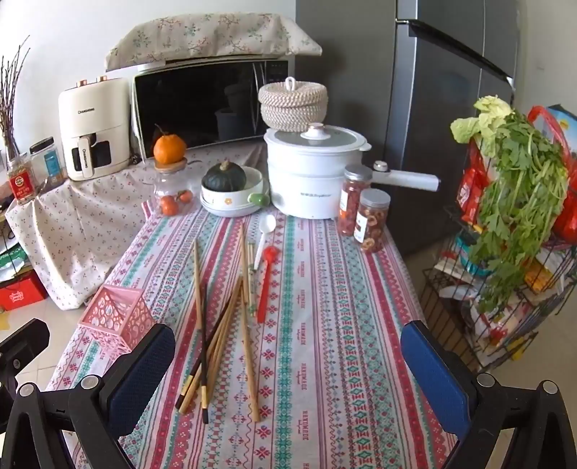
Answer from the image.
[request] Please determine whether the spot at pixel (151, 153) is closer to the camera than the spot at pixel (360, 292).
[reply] no
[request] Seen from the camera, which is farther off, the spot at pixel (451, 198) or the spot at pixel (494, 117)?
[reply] spot at pixel (451, 198)
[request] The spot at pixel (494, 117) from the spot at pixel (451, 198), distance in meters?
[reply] 0.74
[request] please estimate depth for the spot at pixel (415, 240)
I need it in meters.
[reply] 0.95
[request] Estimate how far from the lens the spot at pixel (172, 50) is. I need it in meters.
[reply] 0.49
